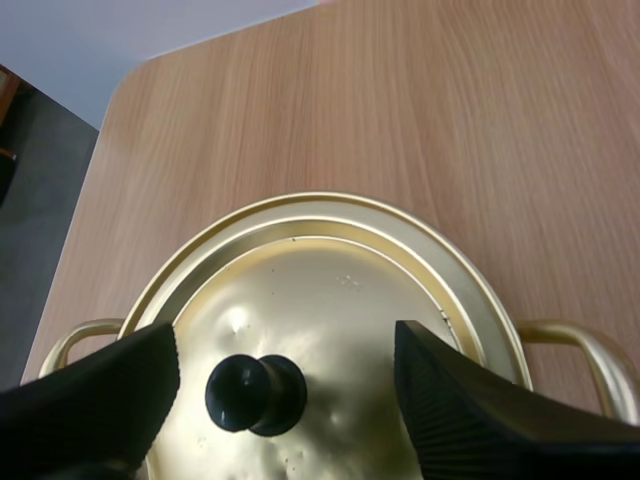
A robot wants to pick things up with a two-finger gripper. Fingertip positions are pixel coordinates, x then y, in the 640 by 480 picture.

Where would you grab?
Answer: [[256, 471], [287, 327]]

